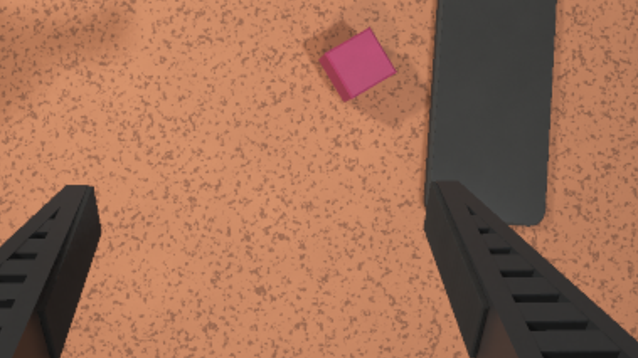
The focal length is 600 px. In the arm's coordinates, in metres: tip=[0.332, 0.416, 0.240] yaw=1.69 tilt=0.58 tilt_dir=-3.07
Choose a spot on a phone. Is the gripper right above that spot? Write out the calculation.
Phone: pixel (494, 91)
Spot straight below the gripper: (248, 161)
Offset right in the picture ≈ 0.149 m
Offset up in the picture ≈ 0.041 m
Picture right, in the arm's axes = (cos(yaw), sin(yaw)) = (cos(1.69), sin(1.69)) = (-0.119, 0.993)
Picture up, in the arm's axes = (-sin(yaw), cos(yaw)) = (-0.993, -0.119)
Move = offset right * picture right + offset up * picture up = 0.149 * (-0.119, 0.993) + 0.041 * (-0.993, -0.119) = (-0.058, 0.143) m
Target = tip + move = (0.332, 0.416) + (-0.058, 0.143) = (0.274, 0.559) m
Length of the move = sqrt((-0.058)^2 + 0.143^2) = 0.154 m
Lined up (within 0.02 m)? 0.154 >= 0.02, so no
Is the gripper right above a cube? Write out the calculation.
Cube: pixel (357, 64)
Spot straight below the gripper: (248, 161)
Offset right in the picture ≈ 0.062 m
Offset up in the picture ≈ 0.055 m
Picture right, in the arm's axes = (cos(yaw), sin(yaw)) = (cos(1.69), sin(1.69)) = (-0.119, 0.993)
Picture up, in the arm's axes = (-sin(yaw), cos(yaw)) = (-0.993, -0.119)
Move = offset right * picture right + offset up * picture up = 0.062 * (-0.119, 0.993) + 0.055 * (-0.993, -0.119) = (-0.062, 0.055) m
Target = tip + move = (0.332, 0.416) + (-0.062, 0.055) = (0.270, 0.471) m
Length of the move = sqrt((-0.062)^2 + 0.055^2) = 0.083 m
Lined up (within 0.02 m)? 0.083 >= 0.02, so no
